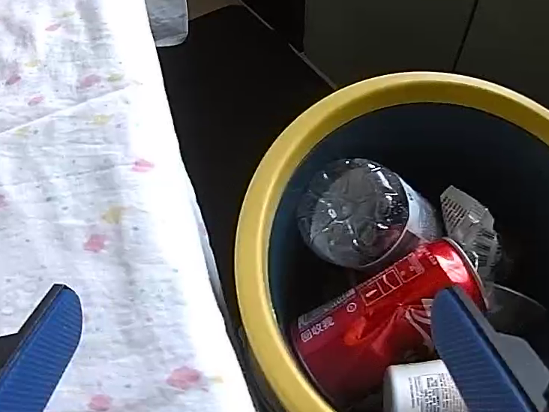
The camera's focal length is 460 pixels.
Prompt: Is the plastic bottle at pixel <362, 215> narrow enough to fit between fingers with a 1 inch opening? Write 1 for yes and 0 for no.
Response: 0

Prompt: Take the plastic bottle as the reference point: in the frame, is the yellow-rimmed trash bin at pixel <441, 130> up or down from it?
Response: Up

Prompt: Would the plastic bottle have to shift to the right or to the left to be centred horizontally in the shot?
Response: Left

